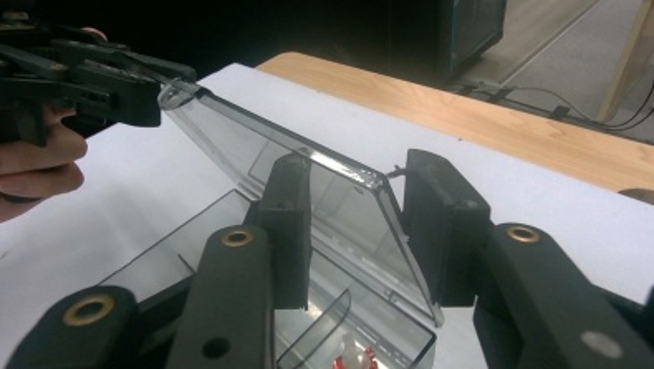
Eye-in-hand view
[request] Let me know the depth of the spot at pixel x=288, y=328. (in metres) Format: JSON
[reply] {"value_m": 0.235}
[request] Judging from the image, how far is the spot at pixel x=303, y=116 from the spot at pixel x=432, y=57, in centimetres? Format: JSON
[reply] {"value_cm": 120.0}
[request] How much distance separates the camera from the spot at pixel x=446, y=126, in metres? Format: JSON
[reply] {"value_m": 0.401}
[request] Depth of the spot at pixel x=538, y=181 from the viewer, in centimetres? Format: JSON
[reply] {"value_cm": 29.0}
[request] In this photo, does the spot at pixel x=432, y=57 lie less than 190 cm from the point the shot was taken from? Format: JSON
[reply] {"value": true}
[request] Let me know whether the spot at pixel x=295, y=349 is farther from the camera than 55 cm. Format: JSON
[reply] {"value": false}
